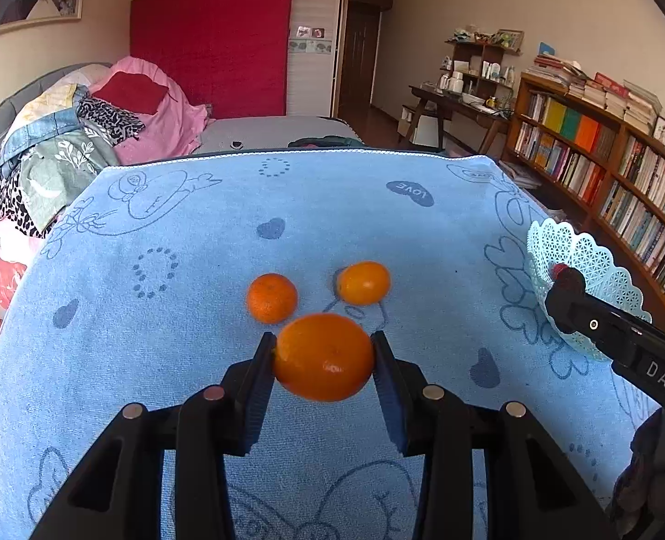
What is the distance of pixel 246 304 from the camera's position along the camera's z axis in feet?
0.68

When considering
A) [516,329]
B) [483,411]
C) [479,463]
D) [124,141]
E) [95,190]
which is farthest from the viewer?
[124,141]

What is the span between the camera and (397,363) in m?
0.10

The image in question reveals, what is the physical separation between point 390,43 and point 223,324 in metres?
5.15

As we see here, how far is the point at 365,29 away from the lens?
12.456ft

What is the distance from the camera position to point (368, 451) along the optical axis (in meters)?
0.15

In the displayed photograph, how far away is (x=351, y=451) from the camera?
0.15m

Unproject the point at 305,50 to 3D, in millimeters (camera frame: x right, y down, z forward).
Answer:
(-286, -2466, 2477)

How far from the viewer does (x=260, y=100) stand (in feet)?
8.13

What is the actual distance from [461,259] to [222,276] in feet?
0.81

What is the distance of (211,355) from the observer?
0.605 feet

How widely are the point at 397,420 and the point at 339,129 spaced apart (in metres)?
1.98

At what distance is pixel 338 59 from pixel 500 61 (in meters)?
1.88

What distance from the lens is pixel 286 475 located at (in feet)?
0.45

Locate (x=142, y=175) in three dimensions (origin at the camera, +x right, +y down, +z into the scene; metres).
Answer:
(-0.309, -0.154, 0.367)

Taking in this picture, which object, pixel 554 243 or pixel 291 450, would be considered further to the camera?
pixel 554 243

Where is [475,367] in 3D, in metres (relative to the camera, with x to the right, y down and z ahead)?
(0.118, 0.080, 0.202)

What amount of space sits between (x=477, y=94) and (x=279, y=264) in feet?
7.80

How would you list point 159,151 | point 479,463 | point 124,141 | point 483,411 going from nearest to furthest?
point 483,411 → point 479,463 → point 124,141 → point 159,151

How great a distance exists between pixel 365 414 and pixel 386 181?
33.5 cm

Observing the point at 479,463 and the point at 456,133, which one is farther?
the point at 456,133

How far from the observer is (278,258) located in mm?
264
